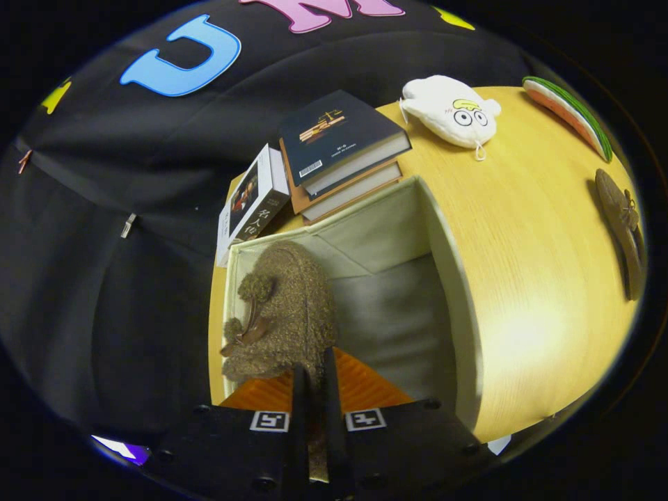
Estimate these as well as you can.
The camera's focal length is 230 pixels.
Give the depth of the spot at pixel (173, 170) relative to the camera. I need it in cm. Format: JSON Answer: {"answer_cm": 62.5}
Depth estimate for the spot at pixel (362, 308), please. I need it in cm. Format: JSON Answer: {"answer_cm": 30.6}
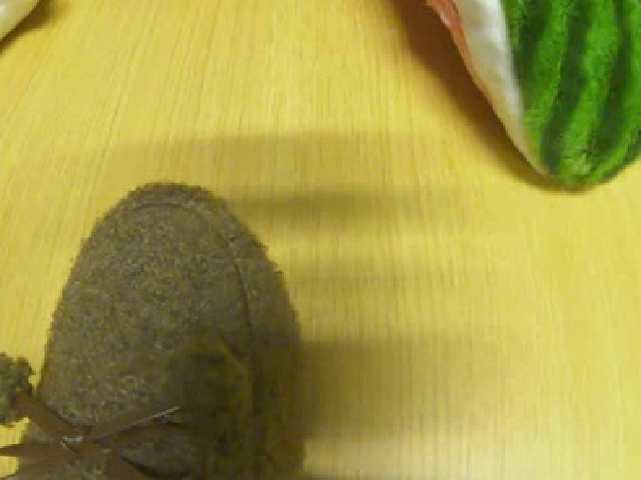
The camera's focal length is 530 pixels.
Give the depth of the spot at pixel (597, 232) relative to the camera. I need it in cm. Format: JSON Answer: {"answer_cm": 23.1}
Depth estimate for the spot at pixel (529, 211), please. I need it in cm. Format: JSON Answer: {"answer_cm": 23.6}
